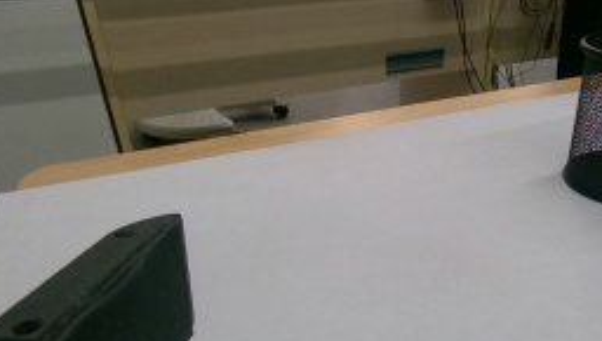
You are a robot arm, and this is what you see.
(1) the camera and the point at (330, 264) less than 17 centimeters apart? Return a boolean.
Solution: false
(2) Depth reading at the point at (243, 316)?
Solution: 25.3 centimeters
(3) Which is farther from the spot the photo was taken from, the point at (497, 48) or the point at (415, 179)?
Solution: the point at (497, 48)
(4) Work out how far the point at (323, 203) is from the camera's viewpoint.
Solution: 35.0 centimeters
